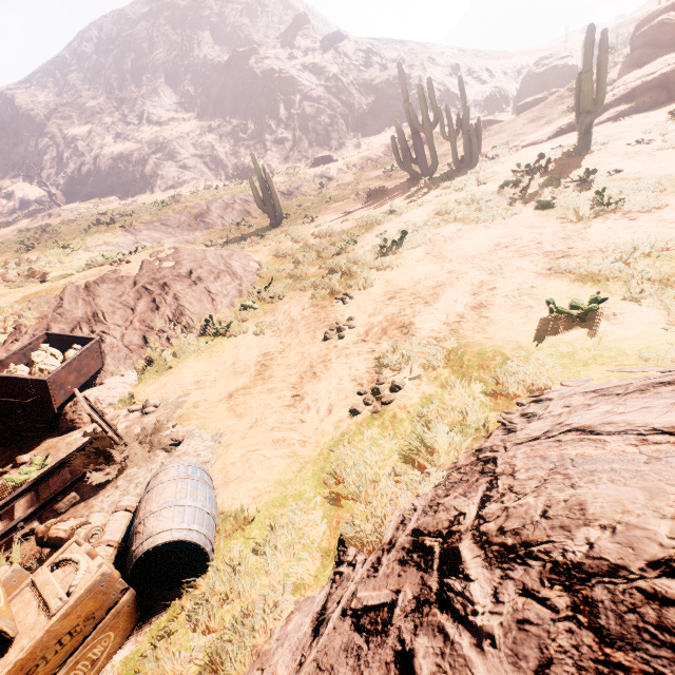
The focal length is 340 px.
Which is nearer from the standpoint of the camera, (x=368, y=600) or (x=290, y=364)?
(x=368, y=600)

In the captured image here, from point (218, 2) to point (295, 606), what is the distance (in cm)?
9649

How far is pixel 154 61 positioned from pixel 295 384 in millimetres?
84880

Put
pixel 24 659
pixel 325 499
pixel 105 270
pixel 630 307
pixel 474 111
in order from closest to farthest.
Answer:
1. pixel 24 659
2. pixel 325 499
3. pixel 630 307
4. pixel 105 270
5. pixel 474 111

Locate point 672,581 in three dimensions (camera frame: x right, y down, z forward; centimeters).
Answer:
(72, 53, 73)

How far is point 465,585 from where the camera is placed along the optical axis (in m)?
1.12

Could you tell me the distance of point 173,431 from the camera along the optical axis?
4.72 metres

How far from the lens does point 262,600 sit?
7.80 feet

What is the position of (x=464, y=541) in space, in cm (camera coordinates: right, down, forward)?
(52, 84, 139)

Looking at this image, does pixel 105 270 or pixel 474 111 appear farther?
pixel 474 111

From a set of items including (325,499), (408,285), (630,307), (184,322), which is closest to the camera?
(325,499)

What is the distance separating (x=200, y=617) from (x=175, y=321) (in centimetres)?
747

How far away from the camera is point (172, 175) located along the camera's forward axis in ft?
147

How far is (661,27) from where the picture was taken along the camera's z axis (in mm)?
17094

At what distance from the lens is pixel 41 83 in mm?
66000

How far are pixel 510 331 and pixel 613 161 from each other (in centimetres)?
931

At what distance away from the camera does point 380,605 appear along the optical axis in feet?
4.35

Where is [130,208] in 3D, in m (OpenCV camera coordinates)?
(-20.84, -12.99, 33.94)

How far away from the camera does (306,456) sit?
151 inches

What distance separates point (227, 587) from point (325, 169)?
34013mm

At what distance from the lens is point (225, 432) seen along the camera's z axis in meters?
4.72

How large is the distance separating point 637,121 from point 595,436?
701 inches
